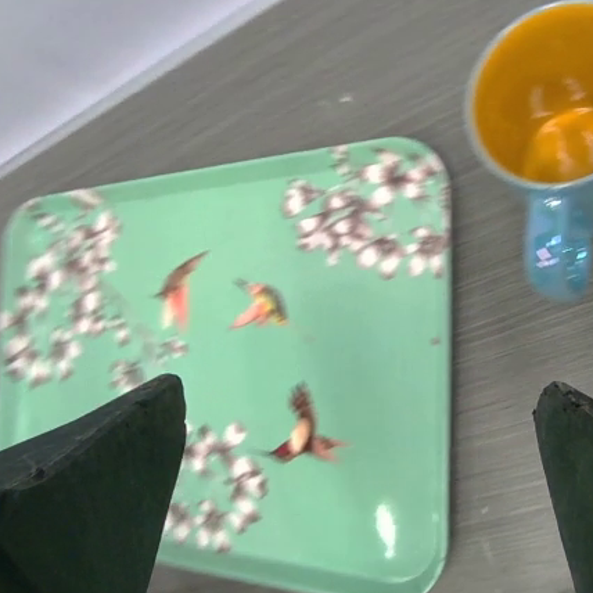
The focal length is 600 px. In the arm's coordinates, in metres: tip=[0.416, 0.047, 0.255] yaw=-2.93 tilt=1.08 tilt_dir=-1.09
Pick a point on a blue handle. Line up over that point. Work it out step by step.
Blue handle: at (560, 234)
Spot straight below the gripper: (536, 401)
Gap right in the image ≈ 0.031 m
Gap up in the image ≈ 0.074 m
Image right, in the arm's axes = (cos(yaw), sin(yaw)) = (cos(-2.93), sin(-2.93)) = (-0.978, -0.210)
Image up, in the arm's axes = (-sin(yaw), cos(yaw)) = (0.210, -0.978)
Move = gap right × image right + gap up × image up = 0.031 × (-0.978, -0.210) + 0.074 × (0.210, -0.978) = (-0.015, -0.079) m
Target = tip + move = (0.416, 0.047) + (-0.015, -0.079) = (0.401, -0.032) m
Length of the move = √((-0.015)² + (-0.079)²) = 0.080 m
Lined up already (within 0.02 m)? 0.080 ≥ 0.02, so no
